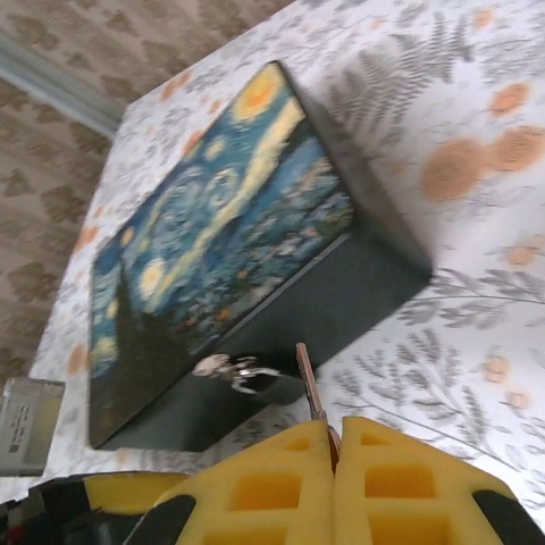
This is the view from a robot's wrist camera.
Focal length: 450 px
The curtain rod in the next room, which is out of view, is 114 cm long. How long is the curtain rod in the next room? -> The curtain rod is 114 cm long.
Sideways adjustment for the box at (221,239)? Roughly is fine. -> 0.06 metres left
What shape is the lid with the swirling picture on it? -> Rectangular
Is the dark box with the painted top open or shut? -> The dark box is shut.
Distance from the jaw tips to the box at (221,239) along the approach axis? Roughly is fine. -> 0.18 metres
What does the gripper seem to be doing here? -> Holding a small key near a box's clasp
